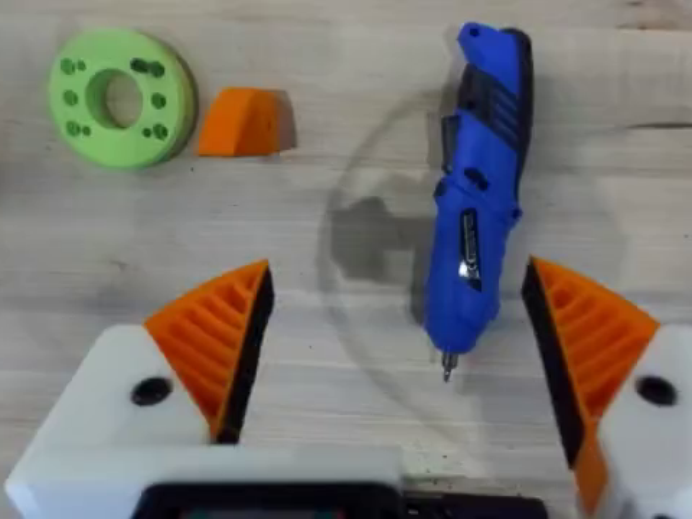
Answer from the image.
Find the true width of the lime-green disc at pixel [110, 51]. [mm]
92
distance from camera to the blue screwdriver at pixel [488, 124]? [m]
0.310
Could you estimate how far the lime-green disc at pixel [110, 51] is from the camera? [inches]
12.9
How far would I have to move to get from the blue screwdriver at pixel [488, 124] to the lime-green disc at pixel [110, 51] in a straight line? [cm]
23.8
